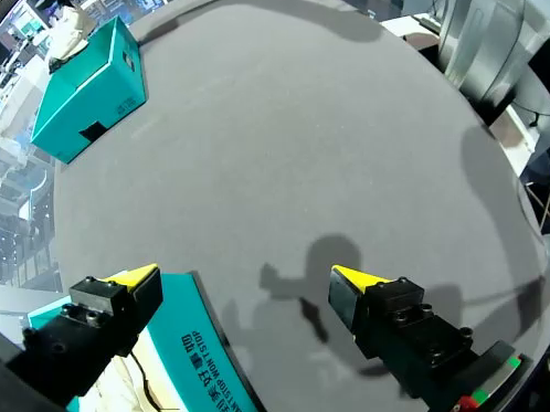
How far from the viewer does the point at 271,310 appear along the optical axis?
0.295 metres

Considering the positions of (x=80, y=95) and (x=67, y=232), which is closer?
(x=80, y=95)

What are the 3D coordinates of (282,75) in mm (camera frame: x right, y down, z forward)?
(17, -247, 397)

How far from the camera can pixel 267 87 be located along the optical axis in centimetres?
39.3

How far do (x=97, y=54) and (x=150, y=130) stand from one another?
483mm

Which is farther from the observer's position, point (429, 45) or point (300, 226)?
point (429, 45)

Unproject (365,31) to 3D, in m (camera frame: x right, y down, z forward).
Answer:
(0.225, -0.403, 0.409)

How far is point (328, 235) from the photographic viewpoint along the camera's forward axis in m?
0.312

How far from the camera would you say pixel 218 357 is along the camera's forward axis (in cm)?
25.6

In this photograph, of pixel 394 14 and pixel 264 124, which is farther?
pixel 394 14

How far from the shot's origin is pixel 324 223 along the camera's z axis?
31.7 cm

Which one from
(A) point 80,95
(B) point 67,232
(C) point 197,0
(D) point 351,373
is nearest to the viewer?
(D) point 351,373

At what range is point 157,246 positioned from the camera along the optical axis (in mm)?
341

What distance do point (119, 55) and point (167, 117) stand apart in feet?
0.679

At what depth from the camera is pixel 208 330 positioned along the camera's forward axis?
0.275 meters

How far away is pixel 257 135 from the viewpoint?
1.207 feet

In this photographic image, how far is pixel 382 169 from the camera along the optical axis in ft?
1.062

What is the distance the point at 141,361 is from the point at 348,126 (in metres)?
0.527

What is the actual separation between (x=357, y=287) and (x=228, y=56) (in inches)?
20.47

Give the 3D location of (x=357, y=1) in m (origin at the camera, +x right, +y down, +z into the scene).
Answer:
(0.818, -1.835, 1.429)

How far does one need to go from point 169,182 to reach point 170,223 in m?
0.072

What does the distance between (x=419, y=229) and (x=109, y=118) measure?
644mm

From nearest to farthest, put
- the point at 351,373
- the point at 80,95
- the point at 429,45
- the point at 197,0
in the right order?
the point at 351,373 → the point at 80,95 → the point at 197,0 → the point at 429,45
